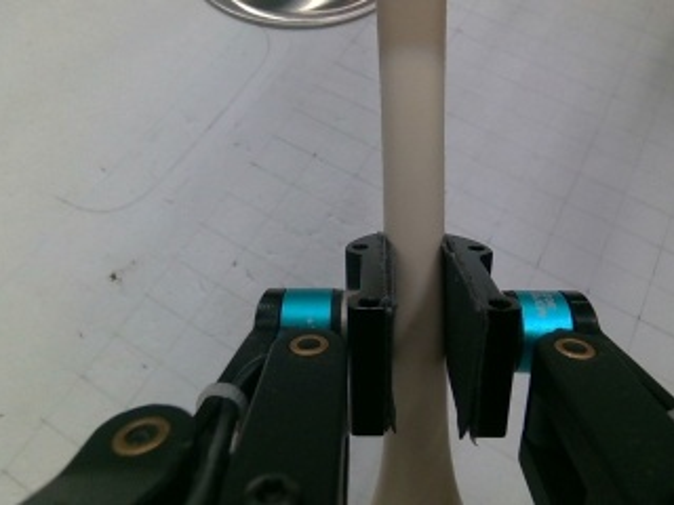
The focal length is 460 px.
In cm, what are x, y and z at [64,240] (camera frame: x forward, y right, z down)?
(21.6, -12.4, -0.5)

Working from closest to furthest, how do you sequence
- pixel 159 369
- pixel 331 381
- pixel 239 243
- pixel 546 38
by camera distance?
pixel 331 381, pixel 159 369, pixel 239 243, pixel 546 38

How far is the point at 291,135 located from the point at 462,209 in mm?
94

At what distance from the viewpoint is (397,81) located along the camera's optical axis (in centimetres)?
9.2

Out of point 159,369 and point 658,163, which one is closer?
point 159,369

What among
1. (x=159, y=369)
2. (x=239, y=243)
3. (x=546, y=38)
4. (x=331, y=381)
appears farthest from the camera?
(x=546, y=38)

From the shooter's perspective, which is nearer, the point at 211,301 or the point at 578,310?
the point at 578,310

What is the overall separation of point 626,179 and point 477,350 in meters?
0.194

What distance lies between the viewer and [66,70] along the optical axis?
25.9 centimetres

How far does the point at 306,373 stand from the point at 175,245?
0.165 metres

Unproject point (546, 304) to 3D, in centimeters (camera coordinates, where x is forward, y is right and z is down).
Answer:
(7.5, 3.6, 0.9)

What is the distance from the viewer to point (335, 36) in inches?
10.36

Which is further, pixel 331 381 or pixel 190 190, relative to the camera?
pixel 190 190

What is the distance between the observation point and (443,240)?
0.309 feet

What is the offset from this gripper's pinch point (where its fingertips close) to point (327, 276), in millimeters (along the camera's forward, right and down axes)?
(91, -22, 3)

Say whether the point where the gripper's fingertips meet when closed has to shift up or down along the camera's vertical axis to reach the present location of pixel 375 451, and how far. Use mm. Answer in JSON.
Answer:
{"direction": "down", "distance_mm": 69}

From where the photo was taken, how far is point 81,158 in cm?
23.4

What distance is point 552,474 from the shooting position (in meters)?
0.066

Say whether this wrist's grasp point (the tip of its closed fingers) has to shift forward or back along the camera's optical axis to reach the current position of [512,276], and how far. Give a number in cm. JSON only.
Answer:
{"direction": "forward", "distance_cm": 8.7}

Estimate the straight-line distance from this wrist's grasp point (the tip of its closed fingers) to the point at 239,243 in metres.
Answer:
0.118

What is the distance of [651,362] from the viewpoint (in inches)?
7.14

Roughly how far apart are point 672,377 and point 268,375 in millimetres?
191

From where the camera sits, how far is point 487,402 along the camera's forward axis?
0.249ft

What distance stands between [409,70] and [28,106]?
0.787ft

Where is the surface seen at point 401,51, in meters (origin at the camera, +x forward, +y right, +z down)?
(0.092, 0.013, -0.041)

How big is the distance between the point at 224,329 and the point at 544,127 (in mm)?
188

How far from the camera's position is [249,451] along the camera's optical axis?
5.1cm
